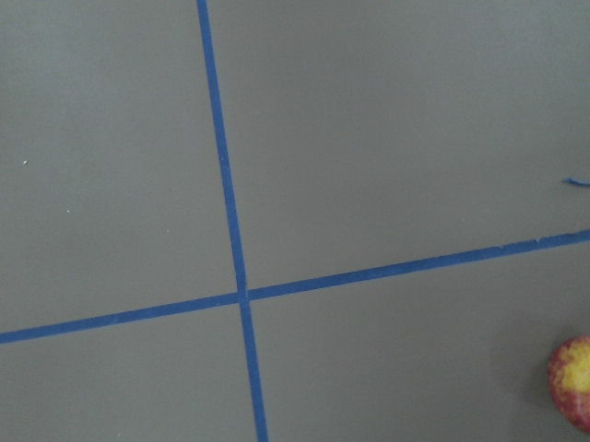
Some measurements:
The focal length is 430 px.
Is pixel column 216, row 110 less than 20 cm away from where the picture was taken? No
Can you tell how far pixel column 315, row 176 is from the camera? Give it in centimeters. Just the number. 39.4
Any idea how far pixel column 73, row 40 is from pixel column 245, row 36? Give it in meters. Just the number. 0.179
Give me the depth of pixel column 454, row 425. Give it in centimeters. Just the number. 34.9
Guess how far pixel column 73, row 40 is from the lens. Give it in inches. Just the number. 17.2
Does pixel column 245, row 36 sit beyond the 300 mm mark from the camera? Yes
